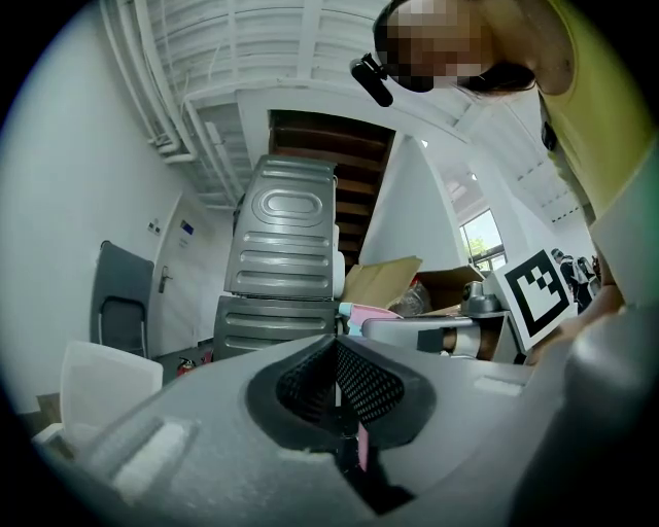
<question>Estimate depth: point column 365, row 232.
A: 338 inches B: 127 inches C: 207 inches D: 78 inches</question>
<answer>D: 78 inches</answer>
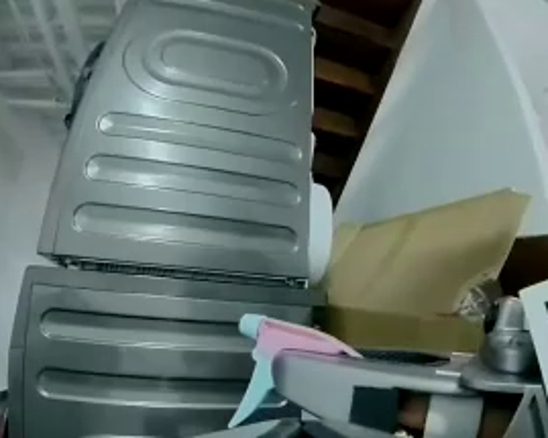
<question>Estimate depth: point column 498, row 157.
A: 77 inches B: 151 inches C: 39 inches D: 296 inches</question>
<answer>C: 39 inches</answer>
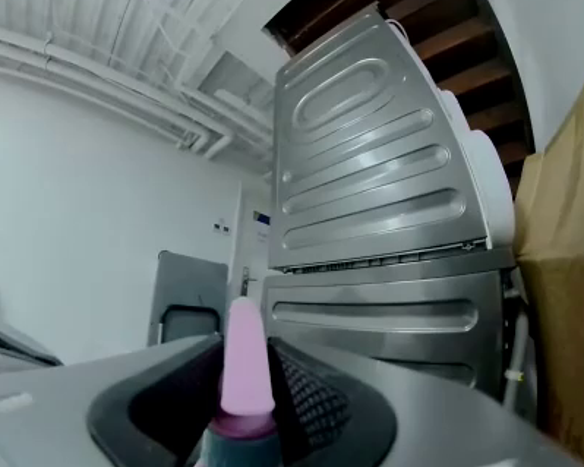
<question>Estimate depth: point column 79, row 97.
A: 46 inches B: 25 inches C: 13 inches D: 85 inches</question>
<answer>A: 46 inches</answer>
